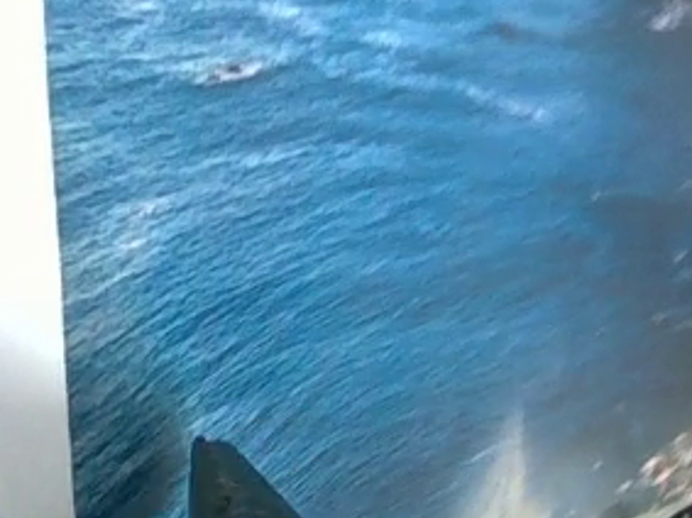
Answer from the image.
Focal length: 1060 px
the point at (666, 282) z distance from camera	27.9 centimeters.
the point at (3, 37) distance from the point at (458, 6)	9.3 centimeters.
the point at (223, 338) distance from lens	17.7 centimeters.
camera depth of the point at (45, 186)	13.2 centimeters.
